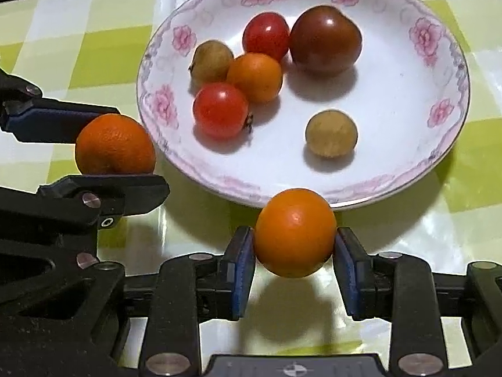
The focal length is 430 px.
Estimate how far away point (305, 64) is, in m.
0.244
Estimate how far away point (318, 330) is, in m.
0.177
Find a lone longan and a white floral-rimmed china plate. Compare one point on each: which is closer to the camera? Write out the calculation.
Lone longan: at (332, 133), depth ≈ 21.0 cm
White floral-rimmed china plate: at (412, 95), depth ≈ 24.3 cm
Depths: 21.0 < 24.3
Closer to the camera: lone longan
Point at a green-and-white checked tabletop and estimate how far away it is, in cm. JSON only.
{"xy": [499, 188], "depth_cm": 21.6}
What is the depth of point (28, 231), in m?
0.105
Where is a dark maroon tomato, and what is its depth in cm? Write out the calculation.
Pixel: (326, 40)
Opposite edges: (294, 23), (355, 61)
Size in pixels = sqrt((355 - 294)^2 + (61 - 23)^2) = 72 px
Physical size ≈ 4.1 cm
Depth = focal length * physical size / size in pixels = 430 * 4.1 / 72 = 24.5 cm
